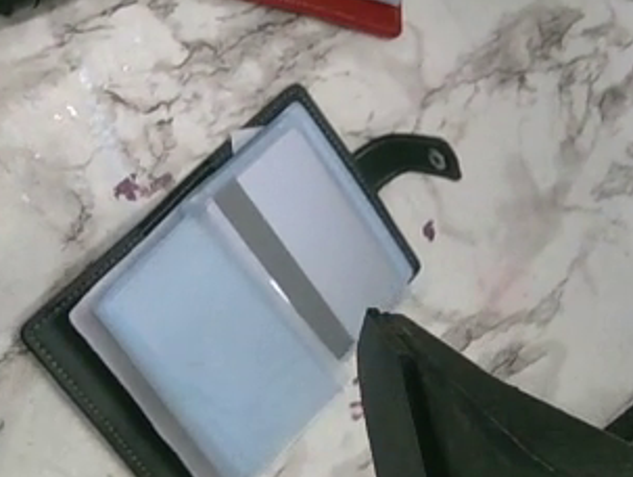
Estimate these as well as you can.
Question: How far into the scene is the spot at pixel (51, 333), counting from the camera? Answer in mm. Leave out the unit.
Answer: 276

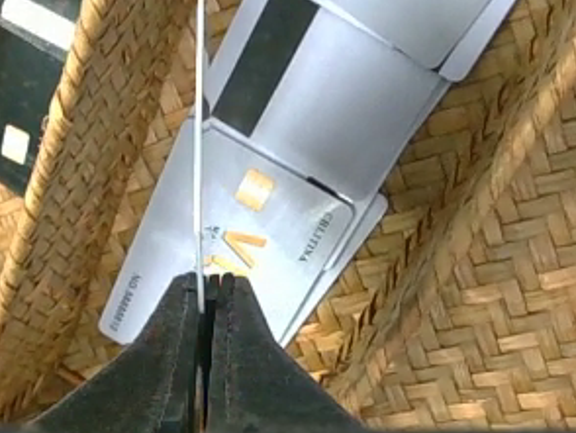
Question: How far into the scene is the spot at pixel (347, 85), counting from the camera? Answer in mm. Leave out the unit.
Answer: 196

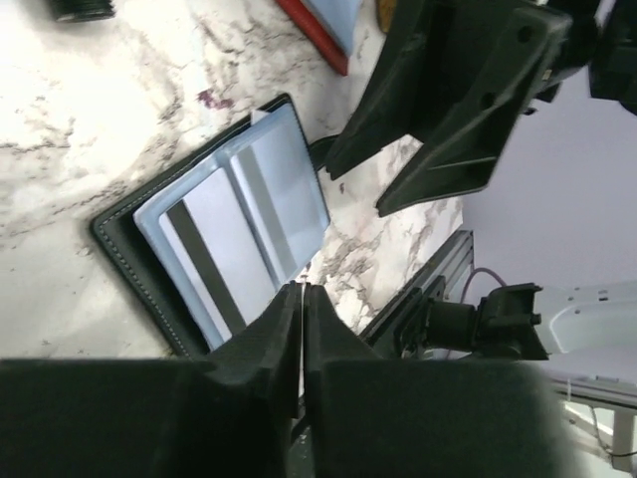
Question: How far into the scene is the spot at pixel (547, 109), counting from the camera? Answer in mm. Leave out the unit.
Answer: 641

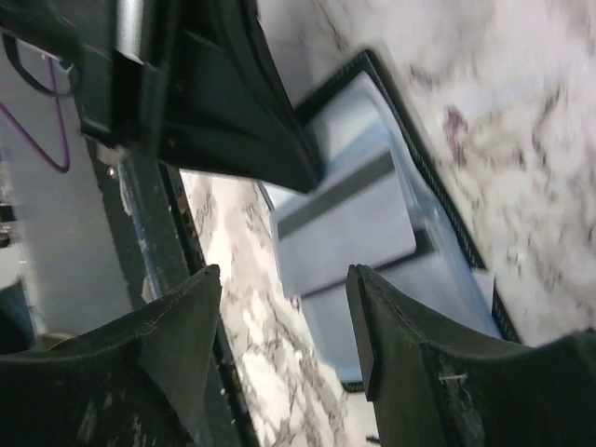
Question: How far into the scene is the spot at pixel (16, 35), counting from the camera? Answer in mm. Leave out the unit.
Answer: 135

